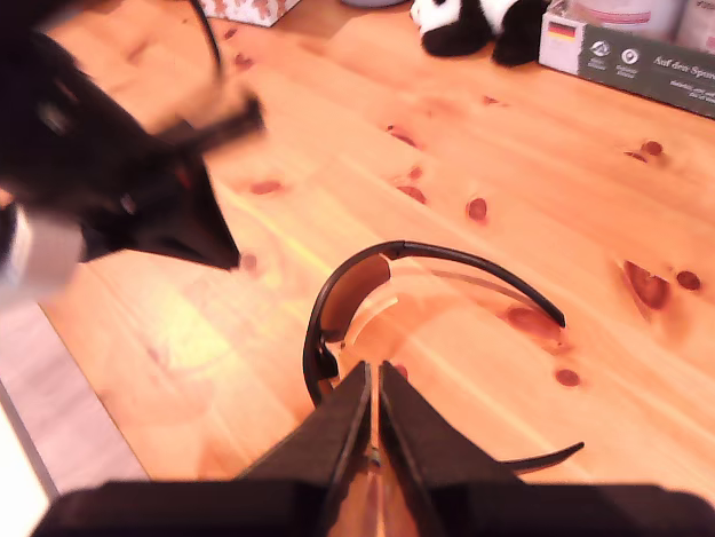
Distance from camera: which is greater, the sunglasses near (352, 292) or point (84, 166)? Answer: sunglasses near (352, 292)
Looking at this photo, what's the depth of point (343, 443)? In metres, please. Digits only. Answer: 0.089
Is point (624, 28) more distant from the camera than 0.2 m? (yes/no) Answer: Yes
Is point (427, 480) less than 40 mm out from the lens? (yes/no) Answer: No
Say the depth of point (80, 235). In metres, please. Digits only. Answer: 0.233
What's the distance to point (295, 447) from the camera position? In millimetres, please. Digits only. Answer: 88
